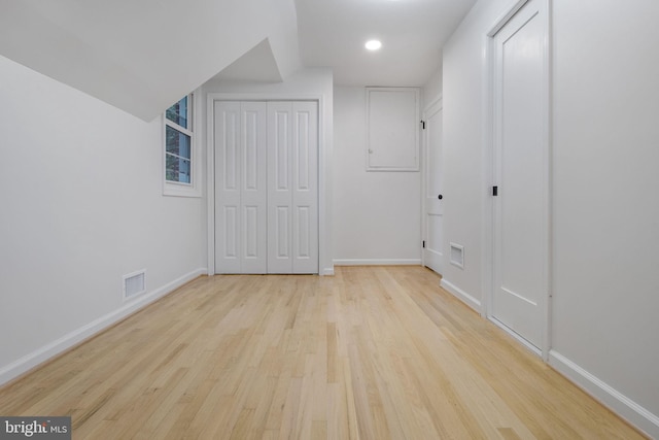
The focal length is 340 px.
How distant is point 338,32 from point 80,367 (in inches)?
123

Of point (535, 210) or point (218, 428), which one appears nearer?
point (218, 428)

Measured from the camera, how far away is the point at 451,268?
3.11 meters

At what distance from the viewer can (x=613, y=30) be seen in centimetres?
132

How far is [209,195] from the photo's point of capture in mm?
3859

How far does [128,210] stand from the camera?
236cm

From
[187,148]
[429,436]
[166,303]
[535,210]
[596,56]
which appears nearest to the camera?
[429,436]

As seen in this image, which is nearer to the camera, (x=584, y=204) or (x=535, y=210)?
(x=584, y=204)

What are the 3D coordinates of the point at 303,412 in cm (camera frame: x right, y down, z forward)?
(-10, 72, 126)

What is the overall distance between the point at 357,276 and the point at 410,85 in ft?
8.59

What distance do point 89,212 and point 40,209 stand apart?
0.33 m

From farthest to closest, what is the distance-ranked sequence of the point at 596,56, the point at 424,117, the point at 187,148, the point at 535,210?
the point at 424,117 → the point at 187,148 → the point at 535,210 → the point at 596,56

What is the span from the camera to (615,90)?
130 cm

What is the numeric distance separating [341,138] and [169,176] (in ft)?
7.43

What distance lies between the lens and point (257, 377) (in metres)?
1.52

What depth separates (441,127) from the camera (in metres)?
3.94

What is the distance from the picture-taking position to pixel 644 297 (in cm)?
117

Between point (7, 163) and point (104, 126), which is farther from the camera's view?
point (104, 126)

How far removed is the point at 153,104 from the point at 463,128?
2408 millimetres

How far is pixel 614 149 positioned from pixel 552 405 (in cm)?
102

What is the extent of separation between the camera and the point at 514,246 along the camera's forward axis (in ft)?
6.80

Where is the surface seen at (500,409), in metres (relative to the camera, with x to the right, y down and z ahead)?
(0.65, 0.72, 1.28)

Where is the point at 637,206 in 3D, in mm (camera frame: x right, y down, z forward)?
(1103, -48, 1204)
